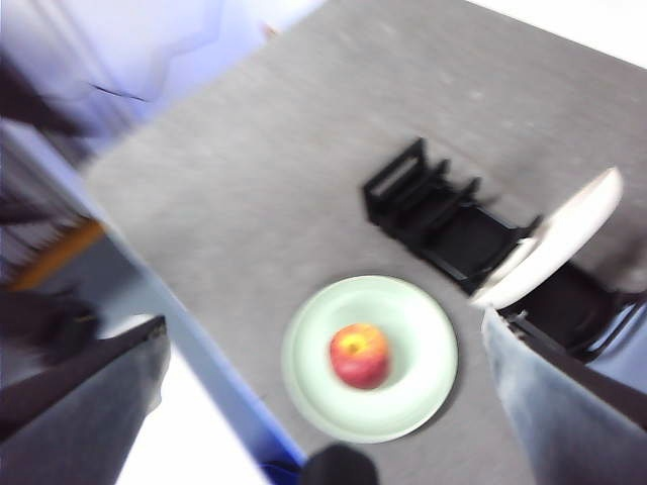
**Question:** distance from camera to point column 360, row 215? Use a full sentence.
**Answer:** The range from the camera to point column 360, row 215 is 68.1 cm.

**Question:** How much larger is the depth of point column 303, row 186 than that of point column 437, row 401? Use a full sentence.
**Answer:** Taking point column 437, row 401 as the reference, point column 303, row 186 is farther away by 22.2 cm.

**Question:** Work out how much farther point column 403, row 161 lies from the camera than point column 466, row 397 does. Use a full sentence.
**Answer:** The depth gap between point column 466, row 397 and the farther point column 403, row 161 is 10.9 cm.

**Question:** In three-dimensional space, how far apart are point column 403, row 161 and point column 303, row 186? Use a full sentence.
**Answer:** In the real scene, point column 403, row 161 and point column 303, row 186 are separated by 17.6 cm, point to point.

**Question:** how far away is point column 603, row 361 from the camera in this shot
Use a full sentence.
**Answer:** Looking through the camera, point column 603, row 361 is about 49.7 cm away.

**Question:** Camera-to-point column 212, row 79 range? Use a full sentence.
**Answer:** From where the picture was taken, point column 212, row 79 is about 91.1 cm away.

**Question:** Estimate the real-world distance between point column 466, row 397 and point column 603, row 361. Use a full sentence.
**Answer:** Between point column 466, row 397 and point column 603, row 361, the distance is 15.1 cm.

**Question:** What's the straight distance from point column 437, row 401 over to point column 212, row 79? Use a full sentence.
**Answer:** A straight line from point column 437, row 401 to point column 212, row 79 would be 73.5 cm long.

